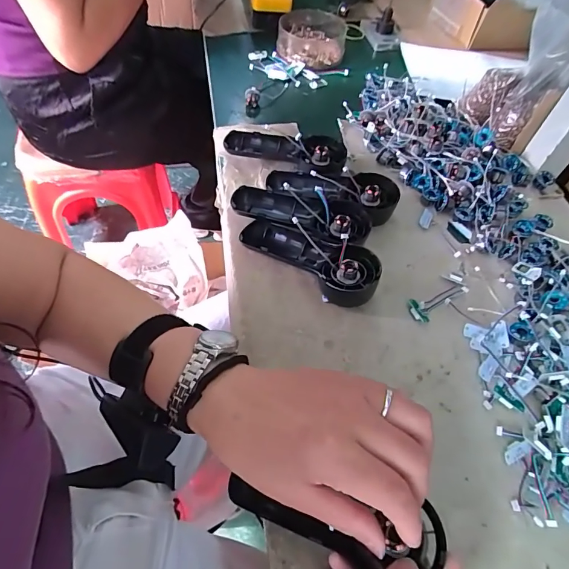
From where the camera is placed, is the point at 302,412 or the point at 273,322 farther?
the point at 273,322

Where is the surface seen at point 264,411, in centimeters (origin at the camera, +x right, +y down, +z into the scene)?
(-1.2, 7.5, 23.4)

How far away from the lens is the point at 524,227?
46.4 centimetres

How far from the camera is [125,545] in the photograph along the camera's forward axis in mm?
321

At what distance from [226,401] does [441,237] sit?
1.105 ft

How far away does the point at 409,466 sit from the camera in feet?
0.73

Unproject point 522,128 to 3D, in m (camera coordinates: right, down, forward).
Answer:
(0.314, -0.205, 0.523)

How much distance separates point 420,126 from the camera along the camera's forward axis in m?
0.54

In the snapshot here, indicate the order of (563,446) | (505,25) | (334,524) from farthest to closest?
(505,25) > (563,446) > (334,524)

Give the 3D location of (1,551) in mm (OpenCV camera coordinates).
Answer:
(-118, 111, 166)

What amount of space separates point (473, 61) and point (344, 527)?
2.426 feet

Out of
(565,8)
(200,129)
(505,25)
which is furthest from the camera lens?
(200,129)

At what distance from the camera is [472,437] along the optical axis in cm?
34.3

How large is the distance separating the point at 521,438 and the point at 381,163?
359mm

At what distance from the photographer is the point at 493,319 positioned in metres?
0.40

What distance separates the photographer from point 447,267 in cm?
43.9

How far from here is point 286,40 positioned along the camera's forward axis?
667 millimetres

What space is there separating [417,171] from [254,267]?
0.26 m

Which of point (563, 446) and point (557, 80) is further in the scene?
point (557, 80)

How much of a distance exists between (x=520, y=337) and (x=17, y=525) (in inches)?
16.17

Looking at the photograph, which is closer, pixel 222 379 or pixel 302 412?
pixel 302 412

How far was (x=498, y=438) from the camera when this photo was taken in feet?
1.12

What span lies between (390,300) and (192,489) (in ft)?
1.63
